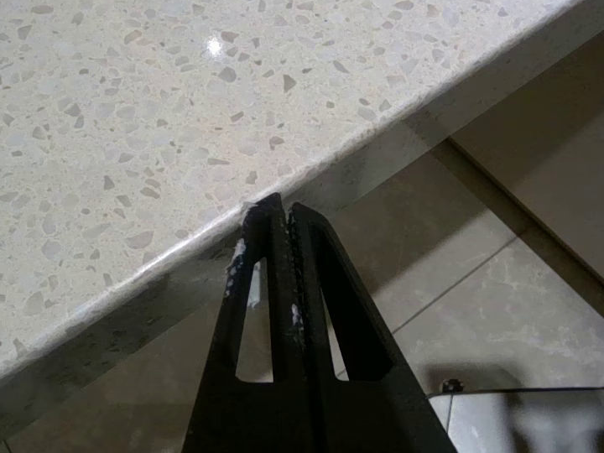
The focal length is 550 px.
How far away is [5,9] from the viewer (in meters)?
0.153

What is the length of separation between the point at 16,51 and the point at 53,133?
3.3 centimetres

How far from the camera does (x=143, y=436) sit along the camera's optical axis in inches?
34.32

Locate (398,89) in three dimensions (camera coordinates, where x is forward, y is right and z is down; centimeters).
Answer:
(14.7, 2.4, -3.6)

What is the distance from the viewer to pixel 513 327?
3.327ft

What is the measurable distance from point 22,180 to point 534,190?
0.971 meters

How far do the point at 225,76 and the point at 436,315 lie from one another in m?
0.933

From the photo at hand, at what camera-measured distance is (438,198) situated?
114.2cm

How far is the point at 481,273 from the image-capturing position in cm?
106.2

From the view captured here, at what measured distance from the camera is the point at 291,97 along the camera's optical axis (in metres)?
0.143

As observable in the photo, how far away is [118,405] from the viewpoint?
35.13 inches

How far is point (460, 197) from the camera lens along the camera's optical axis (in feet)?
3.746

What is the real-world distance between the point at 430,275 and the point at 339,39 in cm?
94.3

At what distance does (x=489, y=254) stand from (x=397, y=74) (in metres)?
0.989

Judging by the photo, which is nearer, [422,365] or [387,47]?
[387,47]

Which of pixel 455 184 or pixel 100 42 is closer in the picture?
pixel 100 42

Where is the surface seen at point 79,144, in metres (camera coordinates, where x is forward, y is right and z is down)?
(0.133, -0.057, -0.021)

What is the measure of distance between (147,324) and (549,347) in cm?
100.0

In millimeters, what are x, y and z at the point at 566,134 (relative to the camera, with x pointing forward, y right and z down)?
(870, 393, -137)

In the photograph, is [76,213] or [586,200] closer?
[76,213]

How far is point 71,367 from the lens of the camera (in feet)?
0.404
